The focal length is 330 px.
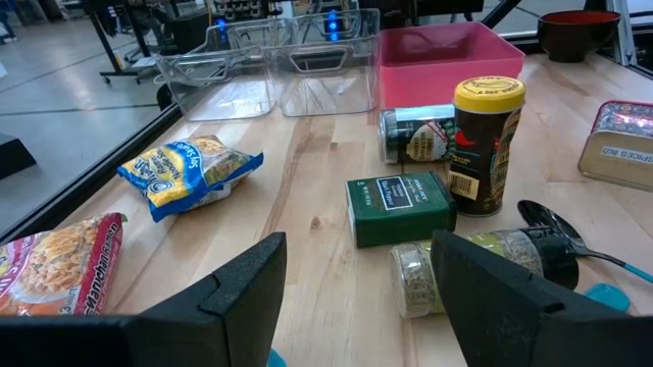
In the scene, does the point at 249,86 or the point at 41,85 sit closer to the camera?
the point at 249,86

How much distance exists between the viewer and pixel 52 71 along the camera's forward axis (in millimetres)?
4662

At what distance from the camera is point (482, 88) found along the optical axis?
0.237m

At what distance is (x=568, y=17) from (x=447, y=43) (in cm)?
20.7

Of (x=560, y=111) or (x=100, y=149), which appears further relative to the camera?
(x=100, y=149)

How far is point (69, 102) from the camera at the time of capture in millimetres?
3573

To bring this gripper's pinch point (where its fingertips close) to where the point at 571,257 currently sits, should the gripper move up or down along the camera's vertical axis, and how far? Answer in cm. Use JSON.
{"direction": "down", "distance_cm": 2.2}

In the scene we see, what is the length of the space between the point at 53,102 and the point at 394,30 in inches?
174.56

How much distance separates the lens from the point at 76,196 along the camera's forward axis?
1.210 ft

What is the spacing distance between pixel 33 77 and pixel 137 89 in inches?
81.52

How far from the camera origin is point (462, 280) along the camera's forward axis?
3.35 inches

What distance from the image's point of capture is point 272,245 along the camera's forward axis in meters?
0.093

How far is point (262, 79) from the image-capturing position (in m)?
0.481

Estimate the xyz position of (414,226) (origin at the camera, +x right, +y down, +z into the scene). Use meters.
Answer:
(0.066, 0.031, 0.258)

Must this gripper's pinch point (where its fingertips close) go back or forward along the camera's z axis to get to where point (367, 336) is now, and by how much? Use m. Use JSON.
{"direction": "forward", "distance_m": 0.098}

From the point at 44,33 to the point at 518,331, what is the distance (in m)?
7.890

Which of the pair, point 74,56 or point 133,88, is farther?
point 74,56

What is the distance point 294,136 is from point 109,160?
238 millimetres

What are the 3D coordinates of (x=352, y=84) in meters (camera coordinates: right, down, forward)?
(0.032, -0.144, 0.464)

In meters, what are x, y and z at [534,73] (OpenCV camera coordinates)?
(0.341, -0.188, 0.545)

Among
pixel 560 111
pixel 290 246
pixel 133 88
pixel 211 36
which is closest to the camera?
pixel 290 246

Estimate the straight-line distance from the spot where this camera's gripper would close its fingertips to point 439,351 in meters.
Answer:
0.129

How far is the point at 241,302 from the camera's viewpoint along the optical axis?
0.218 ft

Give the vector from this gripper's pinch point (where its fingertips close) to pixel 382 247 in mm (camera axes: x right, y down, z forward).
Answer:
(33, 30, 159)

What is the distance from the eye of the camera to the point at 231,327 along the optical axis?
62mm

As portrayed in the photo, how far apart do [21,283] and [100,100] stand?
13.544ft

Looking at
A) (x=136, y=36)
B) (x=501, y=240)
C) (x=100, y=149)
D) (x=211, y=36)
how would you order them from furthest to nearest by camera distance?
(x=136, y=36)
(x=100, y=149)
(x=211, y=36)
(x=501, y=240)
